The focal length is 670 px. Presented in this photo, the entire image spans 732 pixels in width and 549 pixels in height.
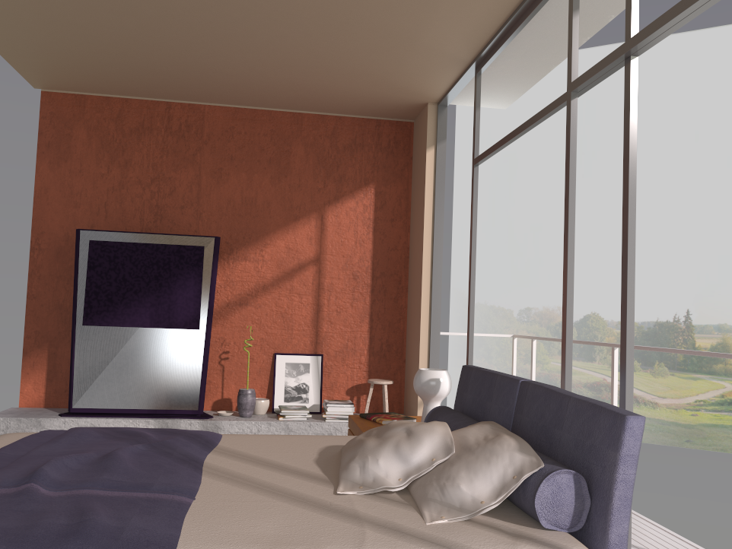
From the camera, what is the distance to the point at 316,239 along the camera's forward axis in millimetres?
6486

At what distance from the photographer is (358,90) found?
5.88 meters

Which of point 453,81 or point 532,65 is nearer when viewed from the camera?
point 532,65

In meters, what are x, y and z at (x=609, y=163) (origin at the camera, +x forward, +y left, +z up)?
(21.74, -7.84, 3.60)

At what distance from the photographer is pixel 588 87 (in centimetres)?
334

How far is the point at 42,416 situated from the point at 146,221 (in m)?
1.90

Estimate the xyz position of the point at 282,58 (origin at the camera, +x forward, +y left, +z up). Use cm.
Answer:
(520, 64, 167)

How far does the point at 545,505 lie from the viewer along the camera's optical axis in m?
2.05

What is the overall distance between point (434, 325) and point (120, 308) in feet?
8.90

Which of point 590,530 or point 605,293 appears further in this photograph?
point 605,293

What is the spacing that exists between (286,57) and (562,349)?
3161 millimetres

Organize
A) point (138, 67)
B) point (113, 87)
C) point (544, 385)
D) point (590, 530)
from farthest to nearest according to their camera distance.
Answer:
point (113, 87)
point (138, 67)
point (544, 385)
point (590, 530)

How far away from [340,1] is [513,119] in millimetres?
20344

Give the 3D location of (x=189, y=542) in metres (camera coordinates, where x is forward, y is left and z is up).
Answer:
(1.83, 0.48, -0.73)

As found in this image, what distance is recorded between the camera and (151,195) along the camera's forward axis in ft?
20.6

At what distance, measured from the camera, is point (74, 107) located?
6.22 m

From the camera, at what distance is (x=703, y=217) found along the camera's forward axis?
796 inches

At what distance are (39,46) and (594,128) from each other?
65.1 feet

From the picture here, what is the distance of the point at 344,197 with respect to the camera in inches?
258

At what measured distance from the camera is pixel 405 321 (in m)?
6.57

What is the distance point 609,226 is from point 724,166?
144 inches

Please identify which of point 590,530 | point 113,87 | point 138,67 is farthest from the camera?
point 113,87
